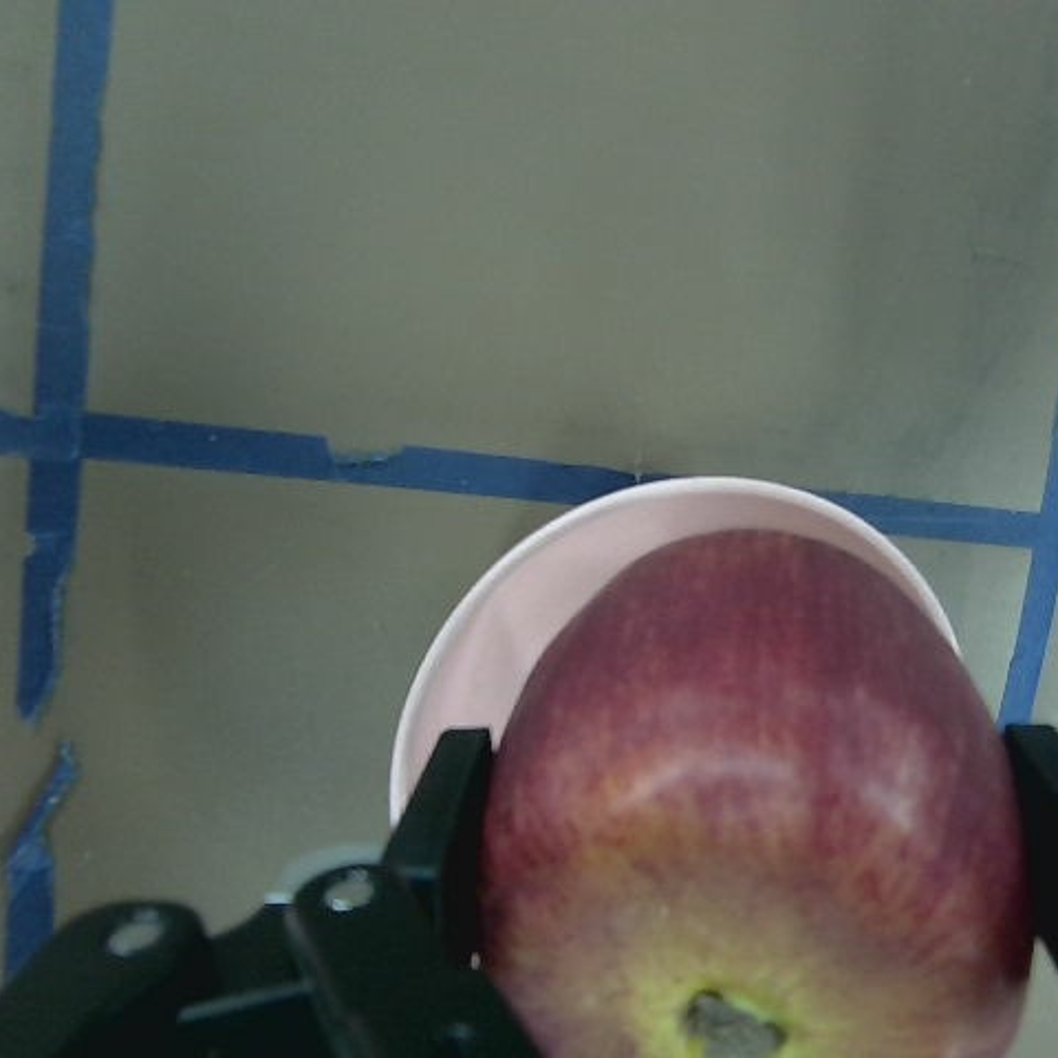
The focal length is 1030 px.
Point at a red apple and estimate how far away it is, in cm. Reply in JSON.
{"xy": [752, 827], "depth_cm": 11.4}
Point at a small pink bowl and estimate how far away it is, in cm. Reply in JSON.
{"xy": [479, 662], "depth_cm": 19.1}
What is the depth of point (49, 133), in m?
0.21
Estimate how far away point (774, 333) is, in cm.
25.4
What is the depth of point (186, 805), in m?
0.24
